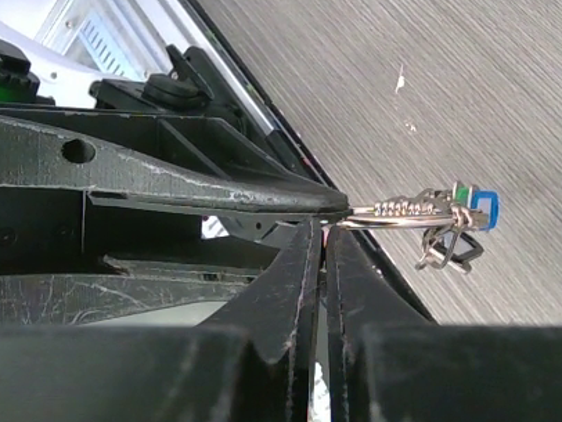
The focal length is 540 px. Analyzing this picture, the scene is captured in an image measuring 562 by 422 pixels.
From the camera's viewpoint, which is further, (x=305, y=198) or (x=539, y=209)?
(x=539, y=209)

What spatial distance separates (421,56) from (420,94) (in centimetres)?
3.1

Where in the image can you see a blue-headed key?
[483,208]

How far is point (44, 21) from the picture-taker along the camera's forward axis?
0.685 m

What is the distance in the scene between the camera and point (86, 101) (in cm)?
39.9

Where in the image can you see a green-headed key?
(458, 194)

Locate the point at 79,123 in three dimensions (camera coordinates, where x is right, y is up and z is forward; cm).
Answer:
(-6.6, 2.9, 18.4)

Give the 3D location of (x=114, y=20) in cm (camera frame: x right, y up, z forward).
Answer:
(-18.6, 21.4, 61.2)

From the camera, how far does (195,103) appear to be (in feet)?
1.388

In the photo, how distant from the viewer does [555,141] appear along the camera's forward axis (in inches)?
14.09

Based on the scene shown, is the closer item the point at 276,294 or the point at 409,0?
the point at 276,294

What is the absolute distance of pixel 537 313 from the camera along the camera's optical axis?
0.370m

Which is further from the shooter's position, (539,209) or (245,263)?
(539,209)

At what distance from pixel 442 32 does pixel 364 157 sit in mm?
116

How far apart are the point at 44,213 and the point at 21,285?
26 millimetres

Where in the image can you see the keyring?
[403, 211]

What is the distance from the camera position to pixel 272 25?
49.2 centimetres

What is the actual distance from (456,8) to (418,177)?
0.133m

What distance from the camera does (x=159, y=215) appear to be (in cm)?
20.1

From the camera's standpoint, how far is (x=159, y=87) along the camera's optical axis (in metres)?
0.392
